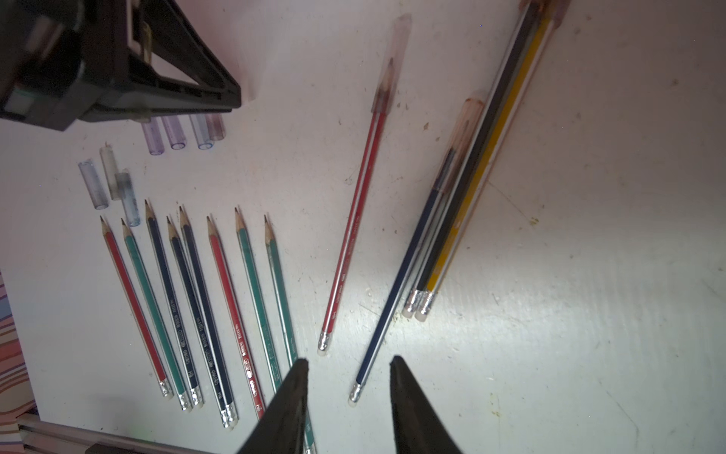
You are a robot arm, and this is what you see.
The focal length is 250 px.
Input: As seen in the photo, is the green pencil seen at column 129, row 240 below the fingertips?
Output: No.
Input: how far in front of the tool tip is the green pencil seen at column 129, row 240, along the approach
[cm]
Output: 15.2cm from the fingertips.
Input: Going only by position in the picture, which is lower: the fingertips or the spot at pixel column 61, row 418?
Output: The spot at pixel column 61, row 418 is lower in the picture.
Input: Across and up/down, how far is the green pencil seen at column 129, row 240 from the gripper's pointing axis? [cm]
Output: Move 21.8cm to the left and 3.4cm down.
